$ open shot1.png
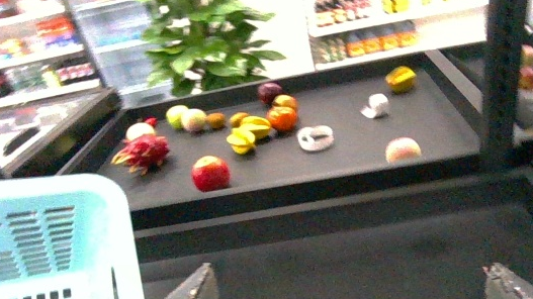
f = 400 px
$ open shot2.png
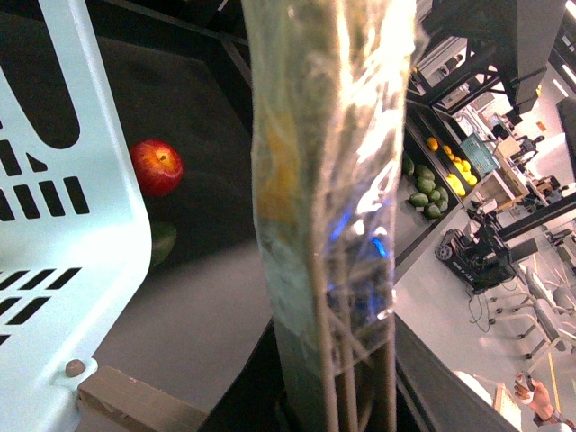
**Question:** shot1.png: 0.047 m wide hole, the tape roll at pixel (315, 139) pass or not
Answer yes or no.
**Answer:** no

